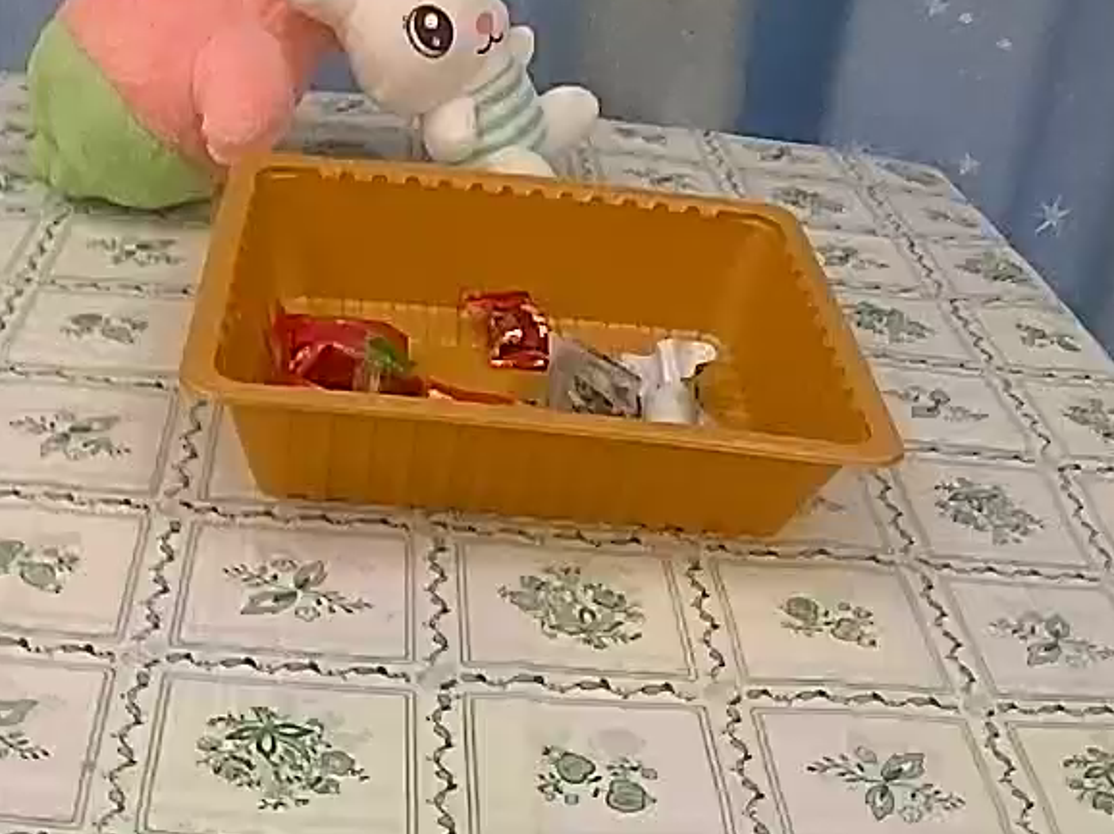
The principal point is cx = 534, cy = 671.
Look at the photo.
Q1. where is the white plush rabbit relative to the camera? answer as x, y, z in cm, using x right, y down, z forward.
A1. (-2.8, -29.7, 73.0)

